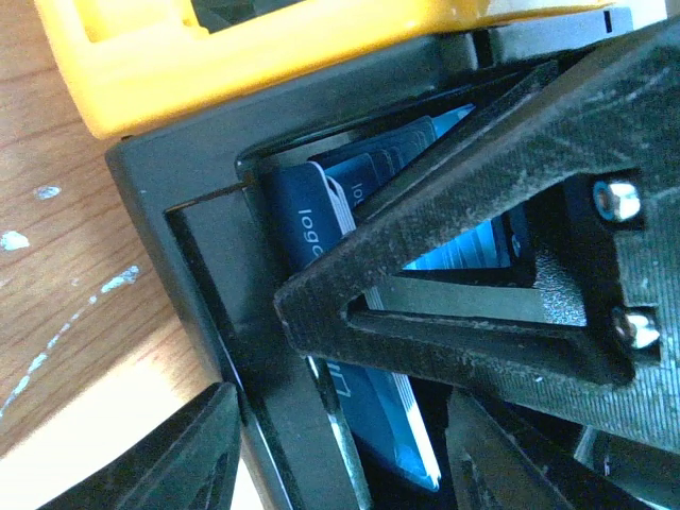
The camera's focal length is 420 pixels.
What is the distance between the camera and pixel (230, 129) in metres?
0.081 metres
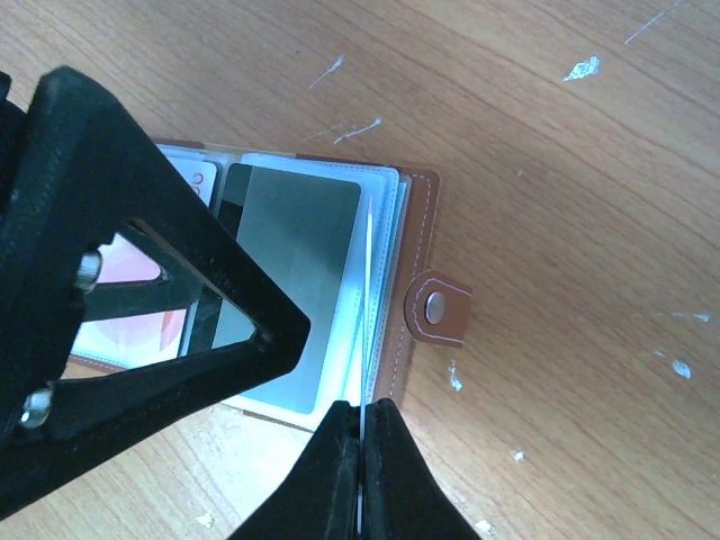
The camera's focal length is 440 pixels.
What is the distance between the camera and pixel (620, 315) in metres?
0.148 metres
